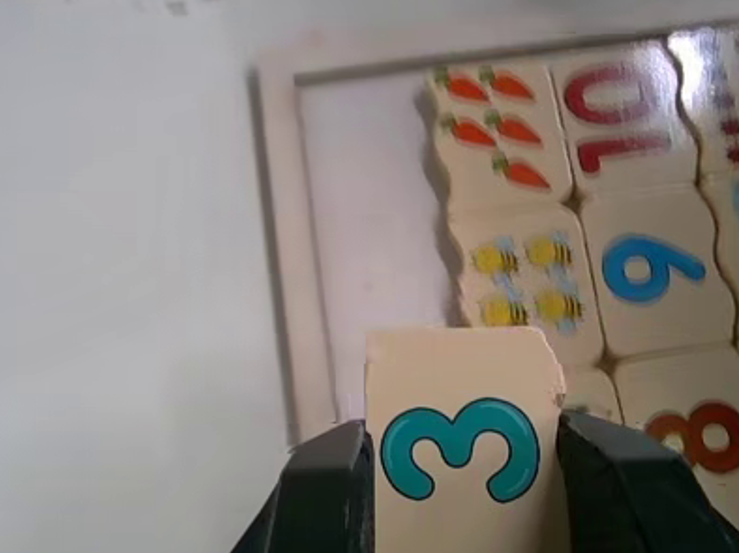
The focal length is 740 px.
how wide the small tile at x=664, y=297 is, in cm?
approx. 2.6 cm
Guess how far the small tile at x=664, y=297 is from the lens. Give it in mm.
approx. 154 mm
